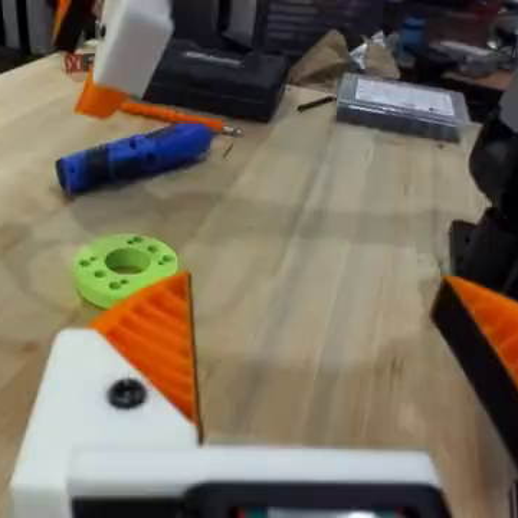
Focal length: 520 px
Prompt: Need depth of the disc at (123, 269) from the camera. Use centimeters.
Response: Approximately 45.6 cm.

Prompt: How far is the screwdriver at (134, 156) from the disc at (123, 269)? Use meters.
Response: approx 0.176 m

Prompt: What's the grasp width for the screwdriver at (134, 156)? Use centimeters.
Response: Close to 4.9 cm.

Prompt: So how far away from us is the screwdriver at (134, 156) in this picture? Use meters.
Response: Maybe 0.580 m.

